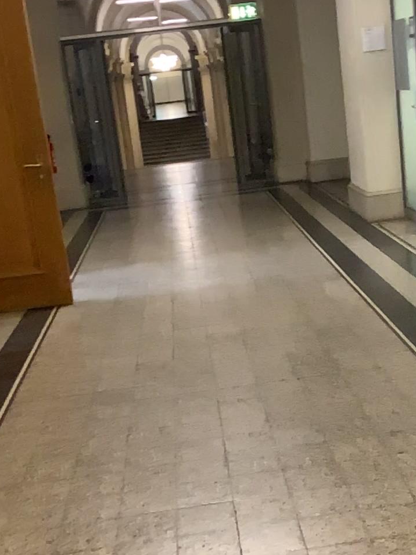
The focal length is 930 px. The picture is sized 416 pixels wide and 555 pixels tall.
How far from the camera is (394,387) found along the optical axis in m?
4.16

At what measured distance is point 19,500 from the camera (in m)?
3.44

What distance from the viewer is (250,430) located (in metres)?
3.86

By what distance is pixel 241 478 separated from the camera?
134 inches

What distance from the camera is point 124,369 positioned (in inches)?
192

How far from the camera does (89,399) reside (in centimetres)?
447
